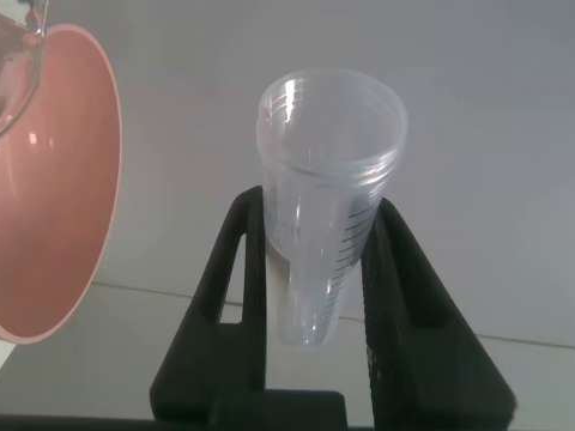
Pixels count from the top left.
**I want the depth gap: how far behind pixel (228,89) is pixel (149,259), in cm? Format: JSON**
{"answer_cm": 8.8}

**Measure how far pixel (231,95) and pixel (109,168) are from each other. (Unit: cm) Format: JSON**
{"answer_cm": 10.0}

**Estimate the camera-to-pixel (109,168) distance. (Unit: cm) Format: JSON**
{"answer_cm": 24.8}

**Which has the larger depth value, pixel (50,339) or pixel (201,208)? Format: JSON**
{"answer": "pixel (50,339)"}

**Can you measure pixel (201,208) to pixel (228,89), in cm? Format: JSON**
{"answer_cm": 10.8}

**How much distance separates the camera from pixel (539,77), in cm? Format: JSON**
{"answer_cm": 28.3}

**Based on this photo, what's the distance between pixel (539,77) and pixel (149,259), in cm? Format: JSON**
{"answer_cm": 35.5}

